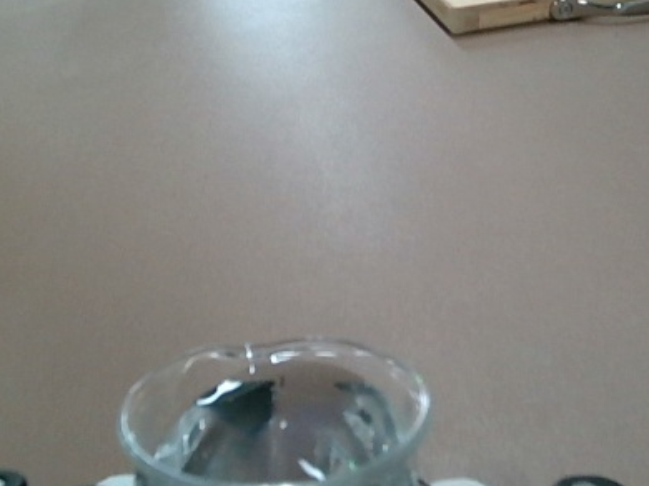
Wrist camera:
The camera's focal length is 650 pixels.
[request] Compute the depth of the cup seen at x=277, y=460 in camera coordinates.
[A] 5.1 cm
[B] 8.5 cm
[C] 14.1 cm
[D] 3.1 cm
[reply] [C] 14.1 cm
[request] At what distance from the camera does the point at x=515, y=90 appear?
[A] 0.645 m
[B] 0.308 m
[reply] [B] 0.308 m
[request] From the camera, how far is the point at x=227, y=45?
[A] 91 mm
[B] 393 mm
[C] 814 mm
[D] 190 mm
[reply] [B] 393 mm
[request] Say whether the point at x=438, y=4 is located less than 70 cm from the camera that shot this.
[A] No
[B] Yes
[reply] [B] Yes
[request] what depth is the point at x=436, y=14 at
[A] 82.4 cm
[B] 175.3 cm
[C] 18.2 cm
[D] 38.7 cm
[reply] [D] 38.7 cm
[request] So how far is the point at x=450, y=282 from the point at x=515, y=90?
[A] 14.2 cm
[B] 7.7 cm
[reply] [A] 14.2 cm
